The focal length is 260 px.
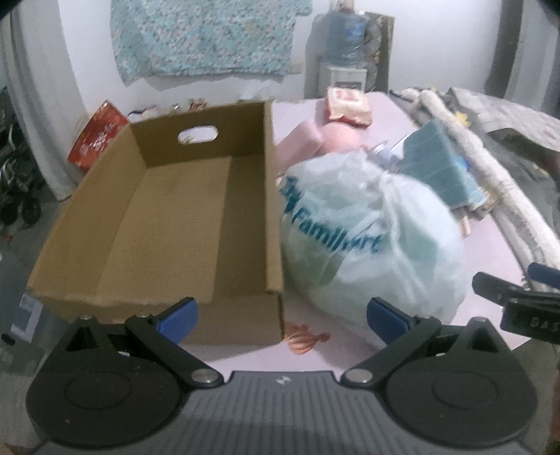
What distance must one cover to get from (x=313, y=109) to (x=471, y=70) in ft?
6.466

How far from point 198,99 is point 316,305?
70.97 inches

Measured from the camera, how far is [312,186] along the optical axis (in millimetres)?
267

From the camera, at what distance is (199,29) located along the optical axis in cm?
119.2

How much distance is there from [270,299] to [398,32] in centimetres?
194.4

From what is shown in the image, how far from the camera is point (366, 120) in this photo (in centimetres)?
54.1

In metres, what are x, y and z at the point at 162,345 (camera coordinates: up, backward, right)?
(-0.034, -0.072, -0.038)

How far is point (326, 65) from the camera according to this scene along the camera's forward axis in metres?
1.401

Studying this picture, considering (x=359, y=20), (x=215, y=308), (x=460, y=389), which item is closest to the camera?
(x=460, y=389)

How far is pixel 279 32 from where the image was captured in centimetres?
130.3

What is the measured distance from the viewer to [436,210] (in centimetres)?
23.0

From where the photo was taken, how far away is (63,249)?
0.249m

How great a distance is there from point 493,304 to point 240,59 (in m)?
1.800

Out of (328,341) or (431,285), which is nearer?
(431,285)

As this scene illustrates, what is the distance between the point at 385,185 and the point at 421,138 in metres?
0.188

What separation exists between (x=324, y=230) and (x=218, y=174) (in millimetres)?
274

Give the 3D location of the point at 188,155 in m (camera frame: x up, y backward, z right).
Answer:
(0.164, -0.478, -0.191)

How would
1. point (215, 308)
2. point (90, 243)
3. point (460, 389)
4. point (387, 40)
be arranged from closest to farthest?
point (460, 389)
point (215, 308)
point (90, 243)
point (387, 40)

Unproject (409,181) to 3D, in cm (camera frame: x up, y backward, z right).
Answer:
(6.2, -25.6, 13.5)

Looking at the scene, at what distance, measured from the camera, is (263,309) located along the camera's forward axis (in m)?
0.204

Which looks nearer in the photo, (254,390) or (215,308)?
(254,390)

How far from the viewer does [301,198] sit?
0.274 m

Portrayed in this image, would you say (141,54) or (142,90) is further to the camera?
(142,90)
